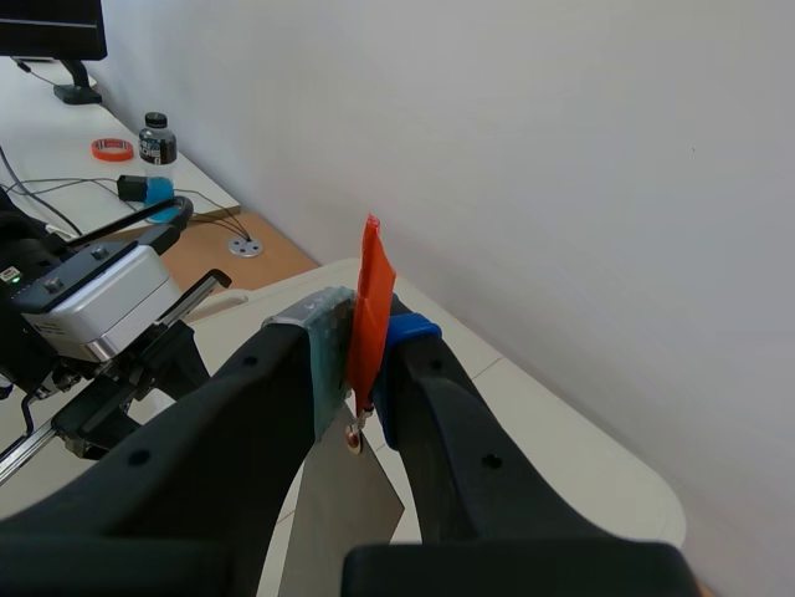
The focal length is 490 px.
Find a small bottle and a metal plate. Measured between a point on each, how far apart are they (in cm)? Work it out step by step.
Small bottle: pixel (155, 139), depth ≈ 95.1 cm
Metal plate: pixel (241, 248), depth ≈ 107.2 cm
Offset across the image ≈ 24.2 cm
Depth offset = 107.2 - 95.1 = 12.1 cm
Total distance = √(offset across the image² + depth offset²) = √(24.2² + 12.1²) = 27.1 cm
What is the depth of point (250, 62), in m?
1.022
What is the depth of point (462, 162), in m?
0.767
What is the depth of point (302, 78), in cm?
93.5
